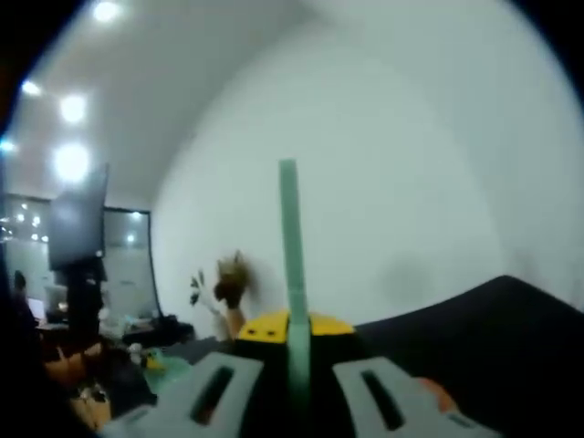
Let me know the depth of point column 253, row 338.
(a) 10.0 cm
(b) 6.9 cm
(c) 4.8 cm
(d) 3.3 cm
(b)
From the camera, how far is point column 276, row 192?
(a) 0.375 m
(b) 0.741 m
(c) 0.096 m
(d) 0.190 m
(b)
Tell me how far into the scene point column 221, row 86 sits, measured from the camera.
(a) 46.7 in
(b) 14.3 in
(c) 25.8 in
(a)
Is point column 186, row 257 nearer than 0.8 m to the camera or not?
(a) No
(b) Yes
(a)
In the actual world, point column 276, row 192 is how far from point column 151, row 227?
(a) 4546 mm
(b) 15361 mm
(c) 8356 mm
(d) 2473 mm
(d)
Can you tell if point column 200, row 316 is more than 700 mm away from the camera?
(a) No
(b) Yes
(b)
